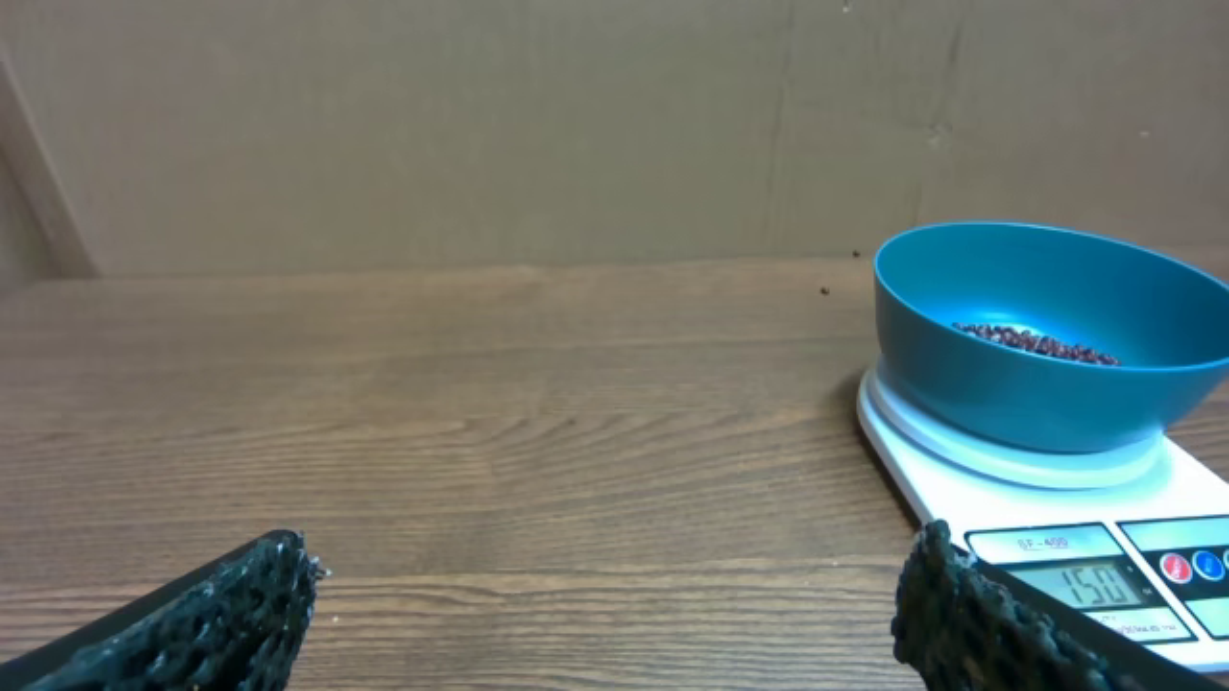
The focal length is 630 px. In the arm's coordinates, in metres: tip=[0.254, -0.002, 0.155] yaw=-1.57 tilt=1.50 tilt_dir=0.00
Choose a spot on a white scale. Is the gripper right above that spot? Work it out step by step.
White scale: at (1103, 524)
Where the gripper would land: below the image
Error right in the image ~ 0.223 m
Error up in the image ~ 0.140 m
Image right, in the arm's axes = (cos(yaw), sin(yaw)) = (cos(-1.57), sin(-1.57)) = (0.001, -1.000)
Image up, in the arm's axes = (-sin(yaw), cos(yaw)) = (1.000, 0.001)
Move = error right * image right + error up * image up = 0.223 * (0.001, -1.000) + 0.140 * (1.000, 0.001) = (0.140, -0.223) m
Target = tip + move = (0.254, -0.002) + (0.140, -0.223) = (0.394, -0.225) m
Length of the move = sqrt(0.140**2 + (-0.223)**2) = 0.263 m
Lined up (within 0.02 m)? 0.263 >= 0.02, so no
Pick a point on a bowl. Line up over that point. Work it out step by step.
Bowl: at (1078, 286)
Where the gripper would land: below the image
Error right in the image ~ 0.278 m
Error up in the image ~ 0.278 m
Image right, in the arm's axes = (cos(yaw), sin(yaw)) = (cos(-1.57), sin(-1.57)) = (0.001, -1.000)
Image up, in the arm's axes = (-sin(yaw), cos(yaw)) = (1.000, 0.001)
Move = error right * image right + error up * image up = 0.278 * (0.001, -1.000) + 0.278 * (1.000, 0.001) = (0.278, -0.278) m
Target = tip + move = (0.254, -0.002) + (0.278, -0.278) = (0.532, -0.280) m
Length of the move = sqrt(0.278**2 + (-0.278)**2) = 0.393 m
Lined up already (within 0.02 m)? 0.393 >= 0.02, so no
